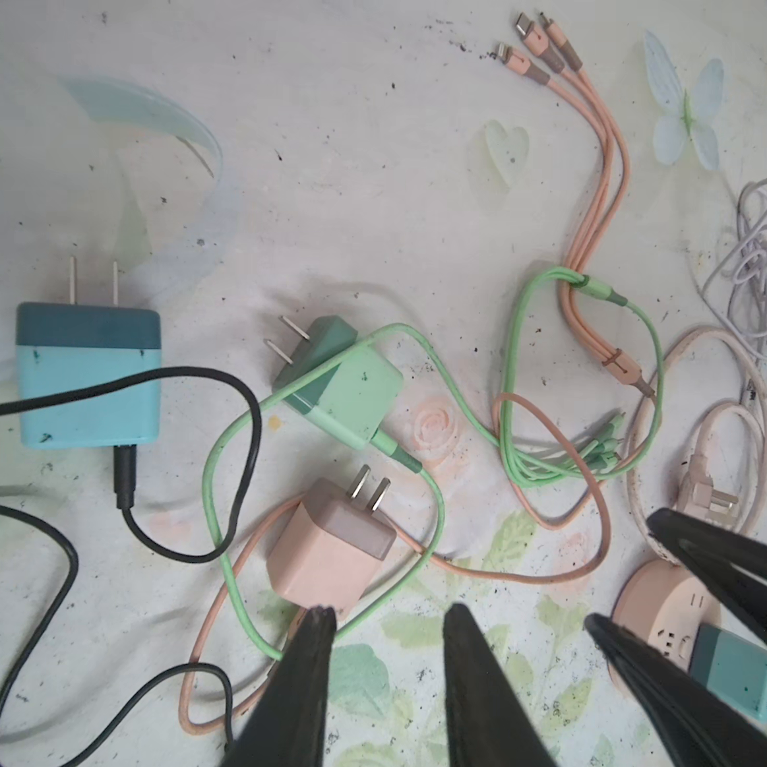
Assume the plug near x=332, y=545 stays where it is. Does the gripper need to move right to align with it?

no

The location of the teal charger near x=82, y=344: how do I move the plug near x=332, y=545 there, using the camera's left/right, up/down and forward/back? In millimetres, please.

left 77; up 77; back 43

